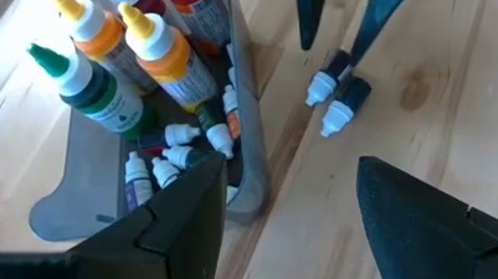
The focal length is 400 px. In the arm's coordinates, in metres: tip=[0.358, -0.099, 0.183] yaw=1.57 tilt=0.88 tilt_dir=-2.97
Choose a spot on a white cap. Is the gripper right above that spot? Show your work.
White cap: at (338, 115)
Spot straight below the gripper: (334, 266)
Offset right in the picture ≈ 0.013 m
Offset up in the picture ≈ 0.099 m
Picture right, in the arm's axes = (cos(yaw), sin(yaw)) = (cos(1.57), sin(1.57)) = (0.001, 1.000)
Picture up, in the arm's axes = (-sin(yaw), cos(yaw)) = (-1.000, 0.001)
Move = offset right * picture right + offset up * picture up = 0.013 * (0.001, 1.000) + 0.099 * (-1.000, 0.001) = (-0.099, 0.013) m
New position = tip + move = (0.358, -0.099) + (-0.099, 0.013) = (0.259, -0.086) m
Distance to move = sqrt((-0.099)^2 + 0.013^2) = 0.100 m
Lined up (within 0.02 m)? 0.100 >= 0.02, so no
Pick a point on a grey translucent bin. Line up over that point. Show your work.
Grey translucent bin: at (81, 207)
Spot straight below the gripper: (334, 266)
Offset right in the picture ≈ -0.160 m
Offset up in the picture ≈ 0.036 m
Picture right, in the arm's axes = (cos(yaw), sin(yaw)) = (cos(1.57), sin(1.57)) = (0.001, 1.000)
Picture up, in the arm's axes = (-sin(yaw), cos(yaw)) = (-1.000, 0.001)
Move = offset right * picture right + offset up * picture up = -0.160 * (0.001, 1.000) + 0.036 * (-1.000, 0.001) = (-0.036, -0.160) m
New position = tip + move = (0.358, -0.099) + (-0.036, -0.160) = (0.322, -0.259) m
Distance to move = sqrt((-0.036)^2 + (-0.160)^2) = 0.164 m
Lined up before the move (within 0.02 m)? 0.164 >= 0.02, so no
